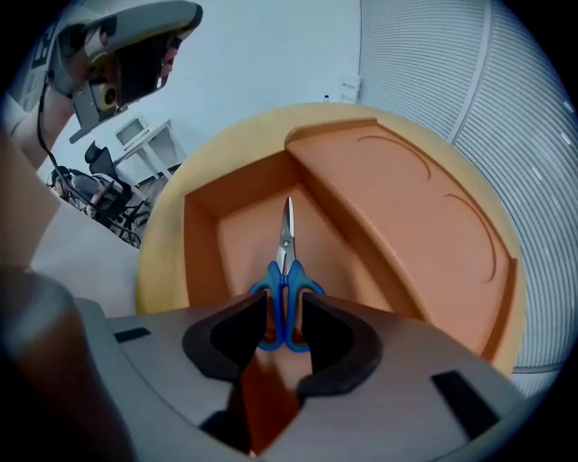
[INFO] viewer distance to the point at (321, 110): 16 in.
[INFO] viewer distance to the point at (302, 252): 6 in.
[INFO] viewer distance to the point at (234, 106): 40 in.
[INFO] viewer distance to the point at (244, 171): 6 in.
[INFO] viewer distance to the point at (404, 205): 3 in.
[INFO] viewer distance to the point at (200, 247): 5 in.
